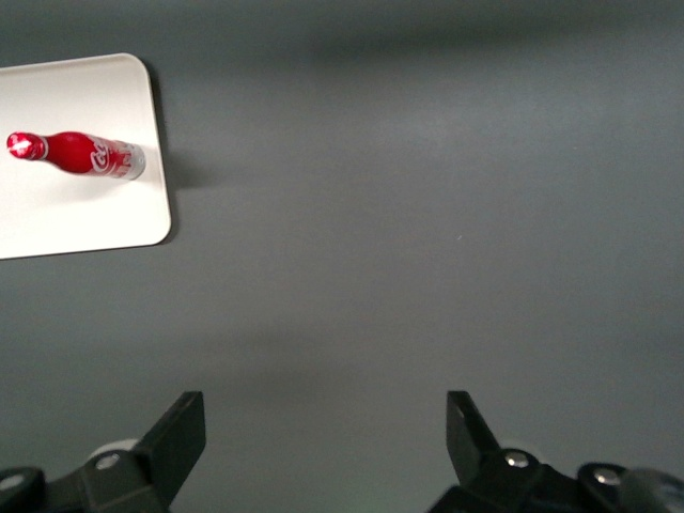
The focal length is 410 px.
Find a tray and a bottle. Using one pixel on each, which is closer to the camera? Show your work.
Tray: at (56, 211), depth: about 60.2 cm
Bottle: at (79, 154), depth: about 46.4 cm
Comparison: 46.4 < 60.2
Answer: bottle
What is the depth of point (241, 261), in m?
0.600
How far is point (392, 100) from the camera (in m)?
0.559
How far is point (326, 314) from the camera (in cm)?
60.4
